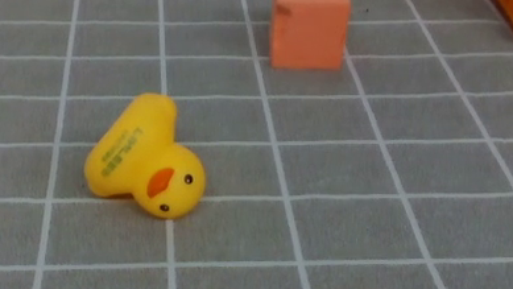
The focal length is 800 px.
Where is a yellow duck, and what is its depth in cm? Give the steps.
Position in the image: (137, 160)
Opposite edges: (111, 128), (198, 200)
Span in pixels = √((198 − 111)² + (200 − 128)²) = 113 px
True span ≈ 4.5 cm
Distance from the camera = focal length × true span ÷ span in pixels = 800 × 4.5 ÷ 113 = 31.9 cm
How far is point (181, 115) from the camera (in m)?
0.379
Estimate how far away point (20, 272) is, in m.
0.298
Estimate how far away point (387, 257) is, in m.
0.307
